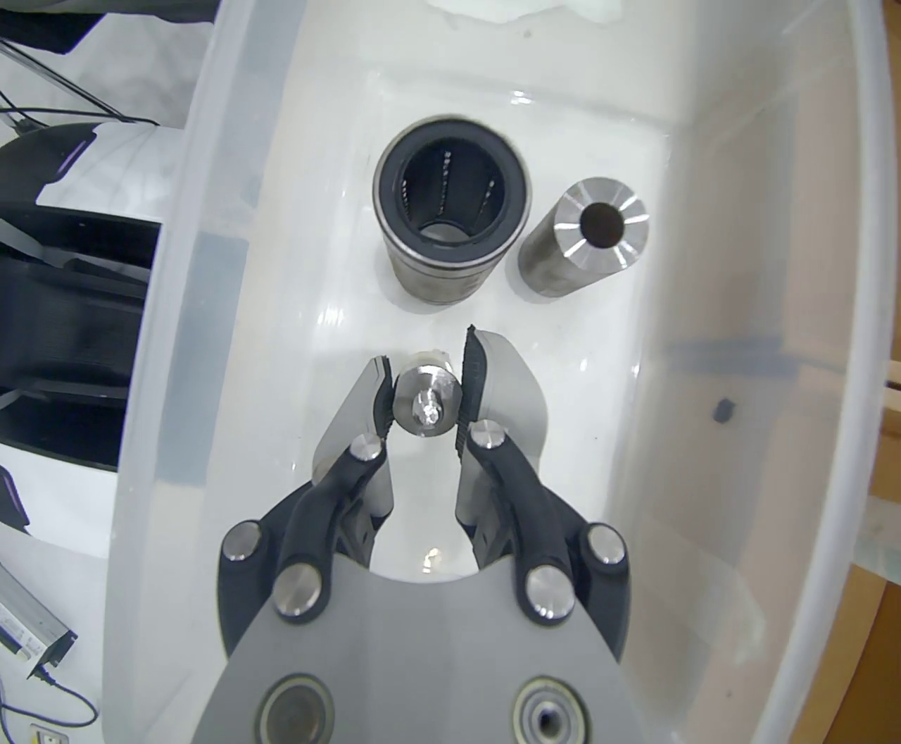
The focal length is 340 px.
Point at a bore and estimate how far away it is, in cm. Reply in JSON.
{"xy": [604, 225], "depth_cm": 13.1}
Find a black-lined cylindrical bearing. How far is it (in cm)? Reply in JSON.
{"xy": [450, 213], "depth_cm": 15.5}
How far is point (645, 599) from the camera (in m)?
0.151
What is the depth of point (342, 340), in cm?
17.4
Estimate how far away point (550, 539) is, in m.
0.065
